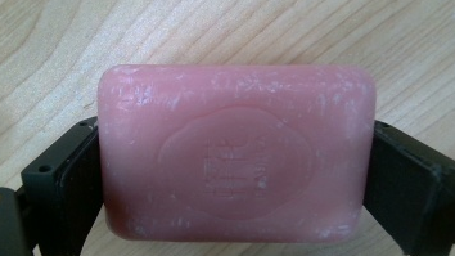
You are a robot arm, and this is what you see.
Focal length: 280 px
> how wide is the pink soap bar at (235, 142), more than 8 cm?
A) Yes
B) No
B
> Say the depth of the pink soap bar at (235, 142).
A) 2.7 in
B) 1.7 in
A
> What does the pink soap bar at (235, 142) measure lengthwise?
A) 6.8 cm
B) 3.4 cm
A
